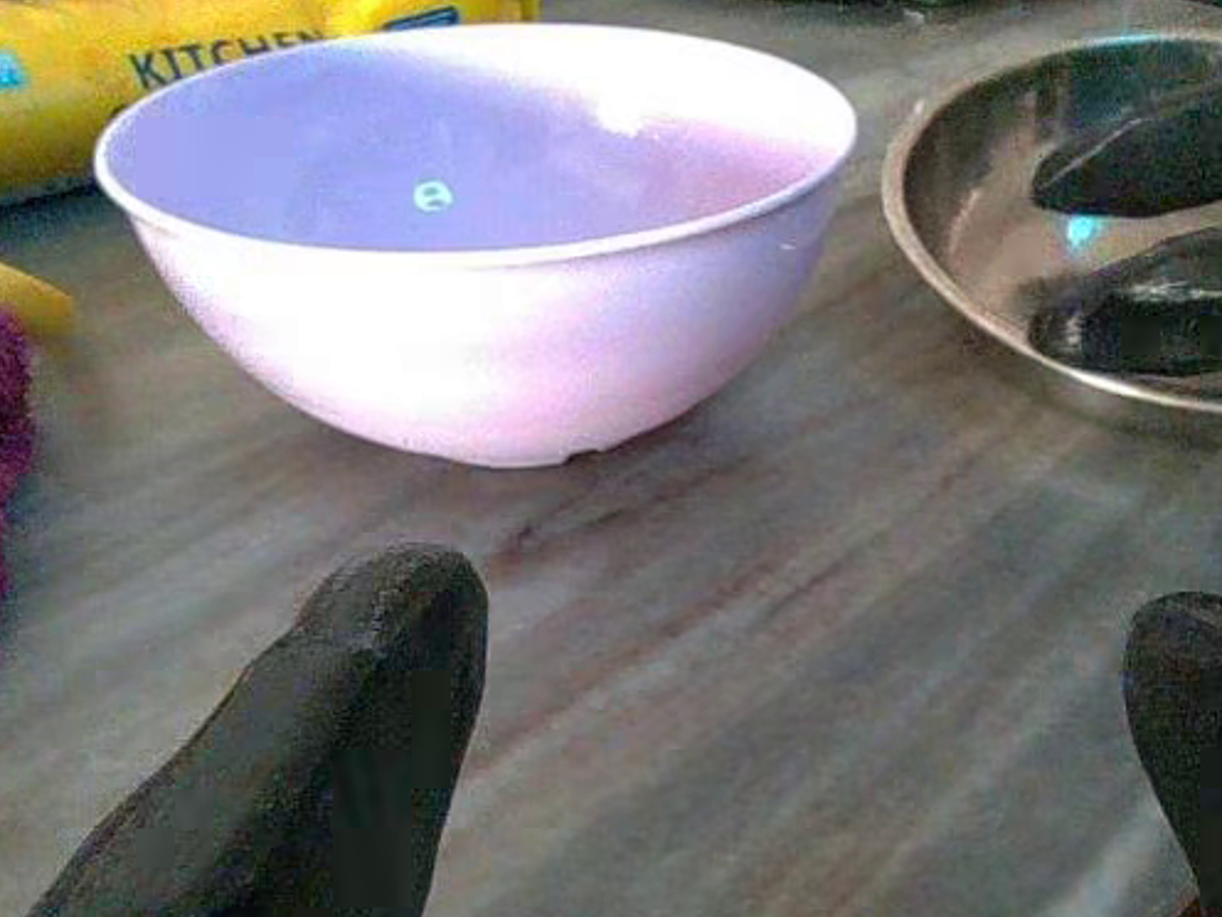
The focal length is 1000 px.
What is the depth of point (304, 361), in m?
0.167
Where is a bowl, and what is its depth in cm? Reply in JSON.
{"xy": [358, 195], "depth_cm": 22.6}
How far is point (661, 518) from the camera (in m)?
0.196
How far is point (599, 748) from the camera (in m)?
0.154
